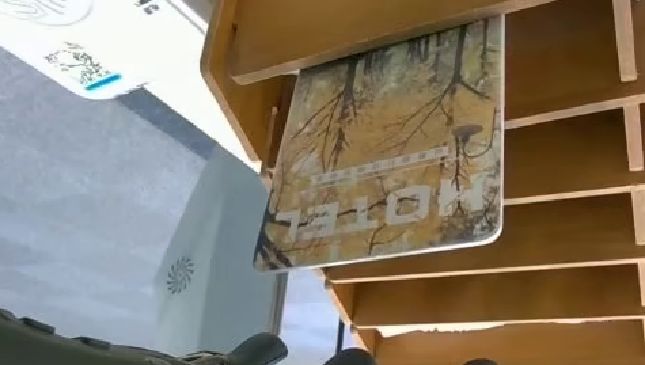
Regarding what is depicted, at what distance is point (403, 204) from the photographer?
4.09 inches

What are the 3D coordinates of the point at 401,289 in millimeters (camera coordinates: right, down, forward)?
(27, 36, 194)

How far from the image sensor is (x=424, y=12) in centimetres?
12.7

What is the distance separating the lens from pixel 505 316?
174 mm

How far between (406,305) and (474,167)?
0.10 m

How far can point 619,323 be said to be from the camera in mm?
174

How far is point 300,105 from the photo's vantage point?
140 millimetres

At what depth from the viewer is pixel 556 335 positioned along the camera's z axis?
0.599 feet

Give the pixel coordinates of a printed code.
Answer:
(78, 63)

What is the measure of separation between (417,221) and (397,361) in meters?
0.12

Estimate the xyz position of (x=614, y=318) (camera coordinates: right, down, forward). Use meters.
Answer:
(0.082, 0.038, 0.160)

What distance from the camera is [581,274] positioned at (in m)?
0.17

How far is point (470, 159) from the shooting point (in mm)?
102

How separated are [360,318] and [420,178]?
0.10 meters
